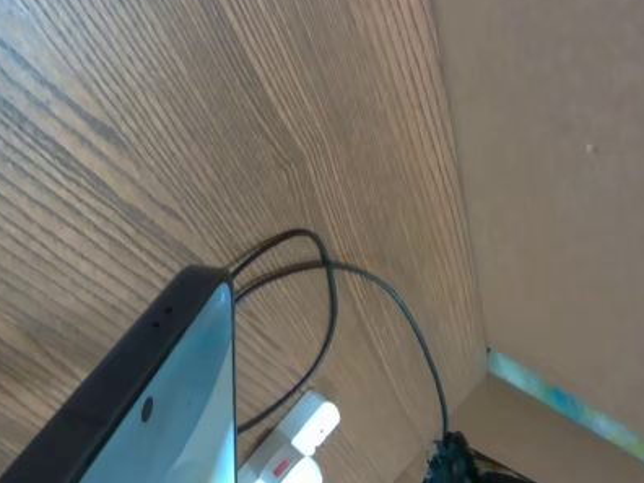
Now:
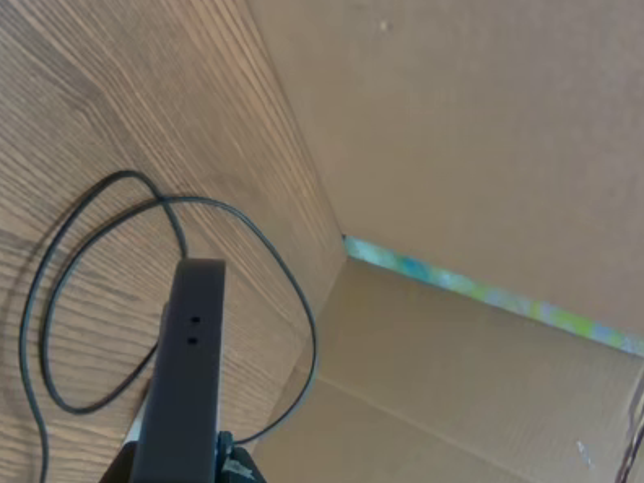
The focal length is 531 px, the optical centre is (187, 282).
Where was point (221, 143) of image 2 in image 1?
[393, 227]
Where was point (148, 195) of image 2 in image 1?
[317, 257]
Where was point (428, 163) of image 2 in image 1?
[607, 292]
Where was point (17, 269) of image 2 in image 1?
hidden
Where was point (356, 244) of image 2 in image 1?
[501, 361]
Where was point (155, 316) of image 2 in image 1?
[290, 370]
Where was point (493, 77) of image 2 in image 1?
out of view
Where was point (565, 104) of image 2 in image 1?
out of view
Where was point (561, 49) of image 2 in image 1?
out of view
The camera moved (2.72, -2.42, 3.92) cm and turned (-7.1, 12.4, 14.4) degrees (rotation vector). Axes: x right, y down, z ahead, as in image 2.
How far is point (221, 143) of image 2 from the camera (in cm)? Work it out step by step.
In image 1: (393, 227)
Lens distortion: small
Without the rotation = (393, 227) rotated by (7.1, -12.4, -14.4) degrees = (246, 130)
Shift in x = 246 - 221 = 25 px
Pixels from centre = 246 - 187 = 59 px
Depth = (focal length * move right - pixels from centre * move ahead) / shift = (531 * 2.72 - 59 * 3.92) / 25 = (1444.32 - 231.28) / 25 = 1213.04 / 25 = 48.5 cm
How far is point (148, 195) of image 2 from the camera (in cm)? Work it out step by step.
In image 1: (317, 257)
Lens distortion: small
Without the rotation = (317, 257) rotated by (7.1, -12.4, -14.4) degrees = (183, 175)
Shift in x = 183 - 148 = 35 px
Pixels from centre = 183 - 187 = -4 px
Depth = (focal length * move right - pixels from centre * move ahead) / shift = (531 * 2.72 - (-4) * 3.92) / 35 = (1444.32 - (-15.68)) / 35 = 1460 / 35 = 41.7 cm
